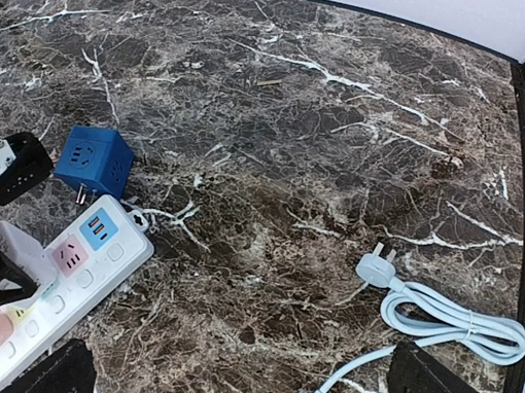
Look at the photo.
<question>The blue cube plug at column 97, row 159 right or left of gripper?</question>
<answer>left</answer>
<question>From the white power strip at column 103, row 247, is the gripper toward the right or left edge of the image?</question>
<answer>right</answer>
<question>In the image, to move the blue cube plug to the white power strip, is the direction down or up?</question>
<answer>down</answer>
